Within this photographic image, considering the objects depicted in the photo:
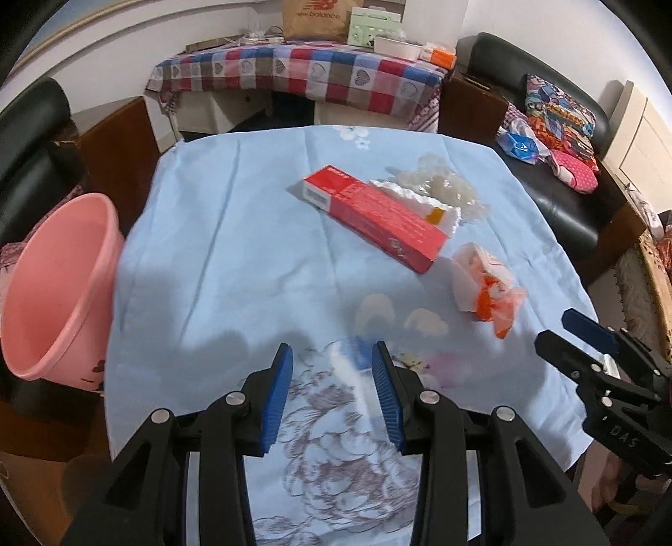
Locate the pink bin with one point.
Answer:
[55, 294]

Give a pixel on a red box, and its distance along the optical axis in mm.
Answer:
[374, 219], 209 mm

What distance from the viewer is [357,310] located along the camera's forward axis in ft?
0.633

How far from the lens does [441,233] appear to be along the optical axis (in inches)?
8.38

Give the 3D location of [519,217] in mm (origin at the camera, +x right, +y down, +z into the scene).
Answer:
(254, -93, 281)

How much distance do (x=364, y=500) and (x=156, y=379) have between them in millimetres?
163

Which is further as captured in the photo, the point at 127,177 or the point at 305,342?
the point at 127,177

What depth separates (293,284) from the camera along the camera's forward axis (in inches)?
7.79

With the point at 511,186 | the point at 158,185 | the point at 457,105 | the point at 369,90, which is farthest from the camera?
the point at 369,90

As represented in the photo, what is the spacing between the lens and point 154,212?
210 millimetres

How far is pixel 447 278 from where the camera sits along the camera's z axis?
0.713 feet

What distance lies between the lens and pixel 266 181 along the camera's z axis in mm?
254

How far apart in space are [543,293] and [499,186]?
17.7 centimetres

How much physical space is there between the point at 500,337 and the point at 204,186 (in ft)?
1.025

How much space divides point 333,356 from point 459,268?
0.116 m

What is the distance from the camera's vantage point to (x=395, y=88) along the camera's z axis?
0.608 m

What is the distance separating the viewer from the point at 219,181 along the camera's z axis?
245mm

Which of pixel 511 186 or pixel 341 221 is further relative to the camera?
pixel 511 186

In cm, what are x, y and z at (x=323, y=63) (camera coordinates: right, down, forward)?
(-3.5, -70.8, 60.1)

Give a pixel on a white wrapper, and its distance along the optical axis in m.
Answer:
(414, 200), 0.227 m
